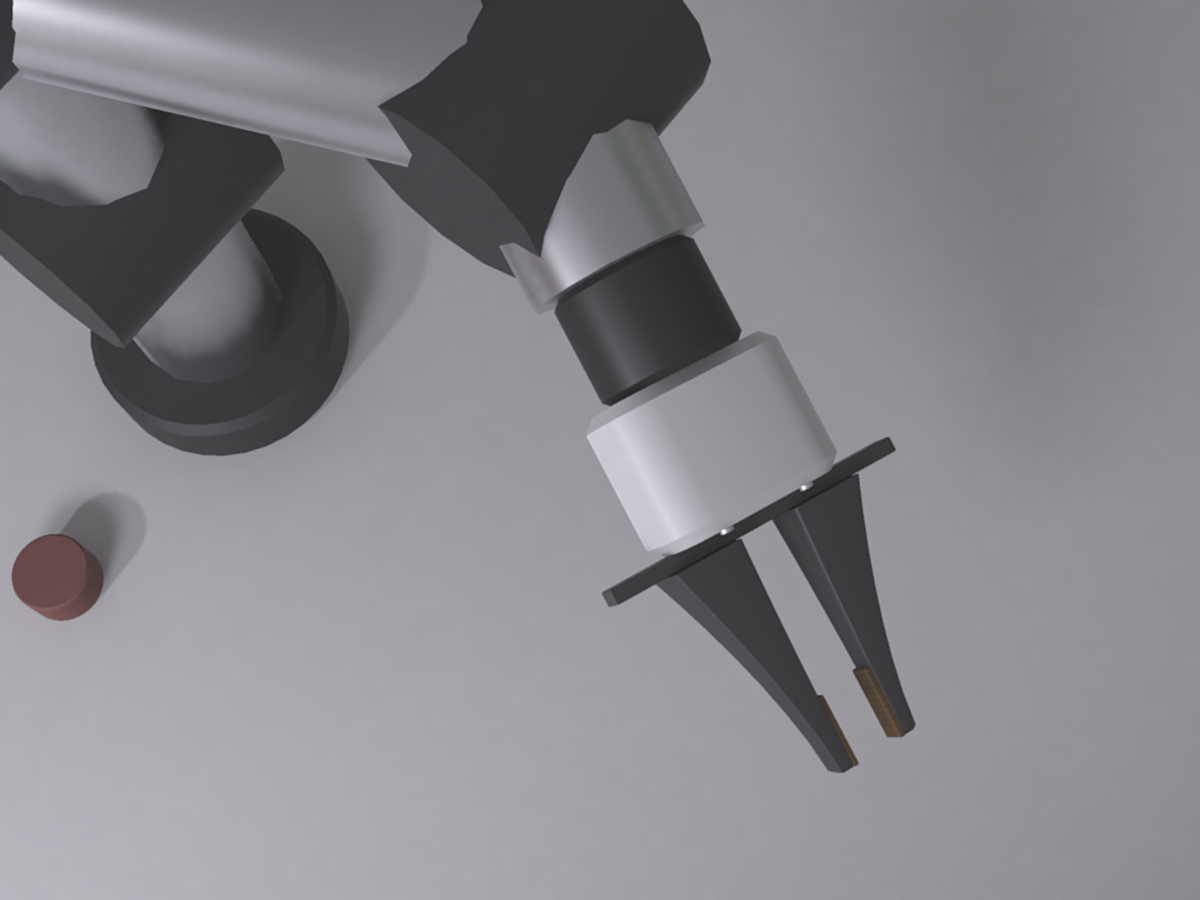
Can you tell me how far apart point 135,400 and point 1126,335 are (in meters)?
0.458

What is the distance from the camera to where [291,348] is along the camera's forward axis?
809 millimetres

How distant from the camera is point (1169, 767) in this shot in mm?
749

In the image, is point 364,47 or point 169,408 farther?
point 169,408

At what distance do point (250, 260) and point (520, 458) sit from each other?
154mm

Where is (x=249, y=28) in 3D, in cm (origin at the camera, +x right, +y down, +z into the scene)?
(-11.3, -13.5, 56.6)

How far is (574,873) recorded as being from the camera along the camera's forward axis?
0.753 metres

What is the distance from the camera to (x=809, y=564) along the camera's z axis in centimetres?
62.8

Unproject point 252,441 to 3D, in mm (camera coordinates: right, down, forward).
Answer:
(-161, -4, 817)

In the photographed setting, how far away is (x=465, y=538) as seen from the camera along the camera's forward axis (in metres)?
0.808

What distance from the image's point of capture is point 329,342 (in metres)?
0.812

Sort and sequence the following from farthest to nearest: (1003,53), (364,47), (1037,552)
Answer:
(1003,53) > (1037,552) > (364,47)

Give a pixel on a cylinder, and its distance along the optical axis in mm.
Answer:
(57,577), 795 mm

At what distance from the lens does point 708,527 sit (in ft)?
1.960

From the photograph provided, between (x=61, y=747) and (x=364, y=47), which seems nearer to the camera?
(x=364, y=47)

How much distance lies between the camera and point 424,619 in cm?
79.7

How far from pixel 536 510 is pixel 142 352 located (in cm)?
19.6
